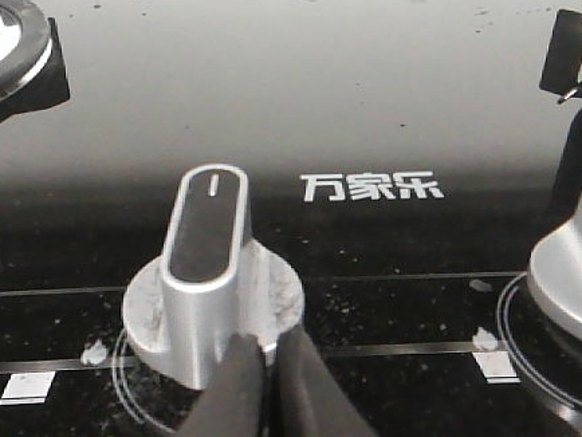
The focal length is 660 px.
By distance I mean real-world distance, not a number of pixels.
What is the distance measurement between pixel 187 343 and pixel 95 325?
0.169 ft

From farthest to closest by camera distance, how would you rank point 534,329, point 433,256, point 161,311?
1. point 433,256
2. point 534,329
3. point 161,311

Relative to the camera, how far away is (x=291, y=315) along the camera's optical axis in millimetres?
153

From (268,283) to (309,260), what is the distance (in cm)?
4.0

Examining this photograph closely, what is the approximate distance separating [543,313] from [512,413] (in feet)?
0.113

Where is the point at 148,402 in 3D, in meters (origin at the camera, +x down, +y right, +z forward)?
(0.043, -0.034, 0.157)

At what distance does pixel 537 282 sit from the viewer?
0.169 metres

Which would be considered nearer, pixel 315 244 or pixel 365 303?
pixel 365 303

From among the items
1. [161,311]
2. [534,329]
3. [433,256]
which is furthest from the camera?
[433,256]

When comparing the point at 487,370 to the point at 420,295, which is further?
the point at 420,295

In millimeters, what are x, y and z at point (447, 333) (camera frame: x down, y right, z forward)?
(30, 41, 177)

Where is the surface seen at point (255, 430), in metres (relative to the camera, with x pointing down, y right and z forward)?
(0.024, -0.004, 0.076)

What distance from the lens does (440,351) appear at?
17.1 centimetres

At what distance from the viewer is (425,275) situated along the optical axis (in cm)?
19.5

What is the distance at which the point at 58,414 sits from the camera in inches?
6.06

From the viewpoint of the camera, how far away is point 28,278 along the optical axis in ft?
0.628

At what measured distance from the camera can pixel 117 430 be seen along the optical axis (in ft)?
0.494

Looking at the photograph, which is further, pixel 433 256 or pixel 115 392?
pixel 433 256

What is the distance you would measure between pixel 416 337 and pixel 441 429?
28 mm

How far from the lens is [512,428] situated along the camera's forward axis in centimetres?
15.4

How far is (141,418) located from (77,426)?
0.014 metres

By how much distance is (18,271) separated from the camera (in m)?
0.193

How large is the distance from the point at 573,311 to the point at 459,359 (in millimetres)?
30
